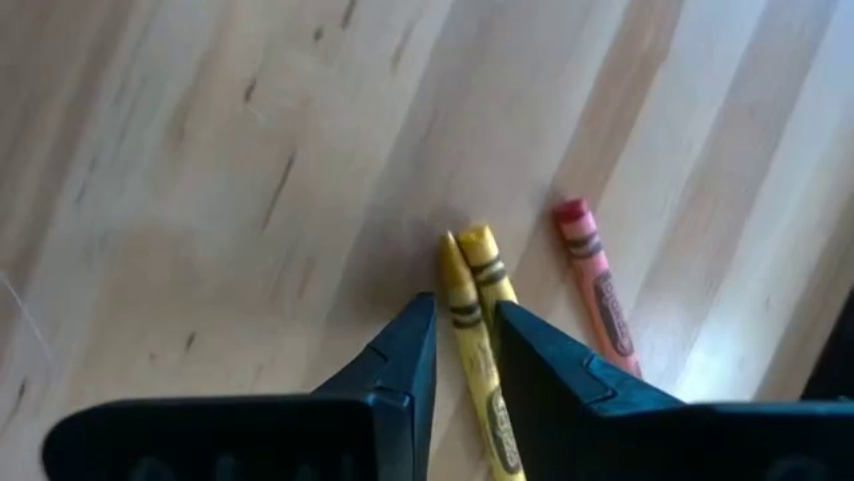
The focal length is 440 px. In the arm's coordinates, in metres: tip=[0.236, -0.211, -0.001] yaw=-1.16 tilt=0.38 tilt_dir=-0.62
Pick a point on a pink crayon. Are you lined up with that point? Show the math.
Pink crayon: pixel (574, 215)
Where the gripper would land: (470, 311)
Gap right in the picture ≈ 0.031 m
Gap up in the picture ≈ 0.024 m
Picture right, in the arm's axes = (cos(yaw), sin(yaw)) = (cos(-1.16), sin(-1.16)) = (0.399, -0.917)
Picture up, in the arm's axes = (-sin(yaw), cos(yaw)) = (0.917, 0.399)
Move = gap right × picture right + gap up × picture up = 0.031 × (0.399, -0.917) + 0.024 × (0.917, 0.399) = (0.034, -0.019) m
Target = tip + move = (0.236, -0.211) + (0.034, -0.019) = (0.270, -0.230) m
Distance to move = √(0.034² + (-0.019)²) = 0.039 m
Lined up (within 0.02 m)? 0.039 ≥ 0.02, so no
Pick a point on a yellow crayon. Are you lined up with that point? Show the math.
Yellow crayon: pixel (478, 246)
Where the gripper would land: (470, 311)
Gap right in the picture ≈ 0.002 m
Gap up in the picture ≈ 0.017 m
Picture right, in the arm's axes = (cos(yaw), sin(yaw)) = (cos(-1.16), sin(-1.16)) = (0.399, -0.917)
Picture up, in the arm's axes = (-sin(yaw), cos(yaw)) = (0.917, 0.399)
Move = gap right × picture right + gap up × picture up = 0.002 × (0.399, -0.917) + 0.017 × (0.917, 0.399) = (0.016, 0.005) m
Target = tip + move = (0.236, -0.211) + (0.016, 0.005) = (0.252, -0.206) m
Distance to move = √(0.016² + 0.005²) = 0.017 m
Lined up (within 0.02 m)? 0.017 < 0.02, so yes
